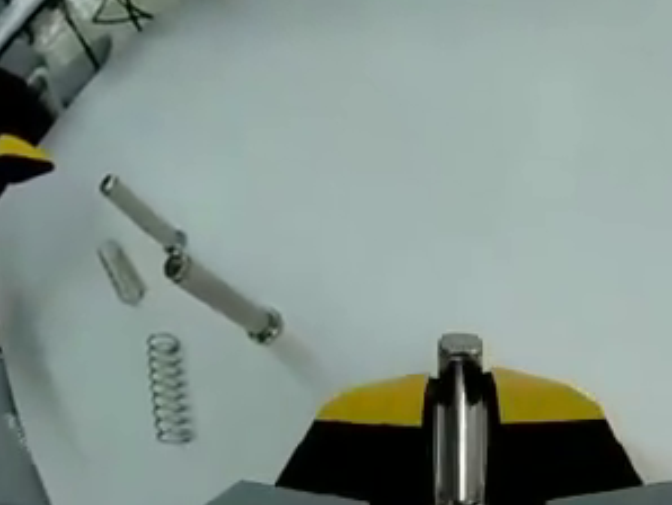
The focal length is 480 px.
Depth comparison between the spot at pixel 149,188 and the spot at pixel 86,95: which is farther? spot at pixel 86,95
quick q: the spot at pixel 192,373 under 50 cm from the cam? Yes.
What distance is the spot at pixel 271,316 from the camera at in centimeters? 20.4
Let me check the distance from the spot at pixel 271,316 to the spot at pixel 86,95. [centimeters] 48.6
